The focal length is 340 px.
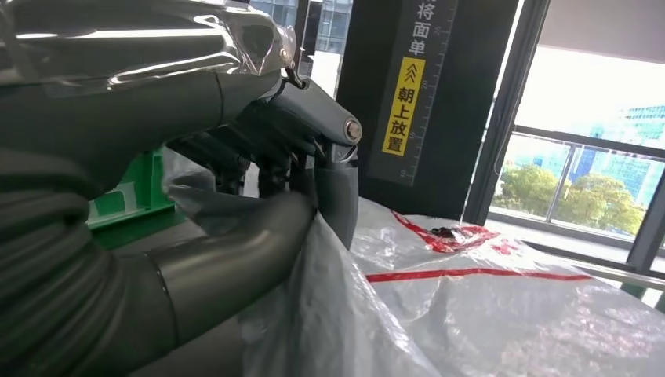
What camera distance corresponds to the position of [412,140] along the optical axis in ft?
1.024

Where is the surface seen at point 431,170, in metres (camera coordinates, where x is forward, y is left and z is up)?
(0.316, -0.093, 0.020)

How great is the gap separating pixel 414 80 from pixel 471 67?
4.7 centimetres

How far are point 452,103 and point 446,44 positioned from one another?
0.049m

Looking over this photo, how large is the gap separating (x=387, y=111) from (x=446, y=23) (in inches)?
3.33

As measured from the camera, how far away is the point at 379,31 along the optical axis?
293mm

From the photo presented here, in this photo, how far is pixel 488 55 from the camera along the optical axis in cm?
27.7

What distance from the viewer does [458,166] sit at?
0.310 m

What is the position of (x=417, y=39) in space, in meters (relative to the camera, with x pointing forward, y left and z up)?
(0.287, -0.073, 0.128)

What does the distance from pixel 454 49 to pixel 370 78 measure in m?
0.074

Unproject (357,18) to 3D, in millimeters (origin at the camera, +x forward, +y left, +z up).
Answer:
(295, -23, 150)

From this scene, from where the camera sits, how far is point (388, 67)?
0.983ft

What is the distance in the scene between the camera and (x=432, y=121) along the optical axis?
30.3 cm

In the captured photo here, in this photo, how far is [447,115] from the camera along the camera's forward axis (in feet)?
0.981

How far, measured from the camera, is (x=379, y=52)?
0.297 meters

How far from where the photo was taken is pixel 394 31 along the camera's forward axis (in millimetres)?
290

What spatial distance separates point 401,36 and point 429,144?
96 mm
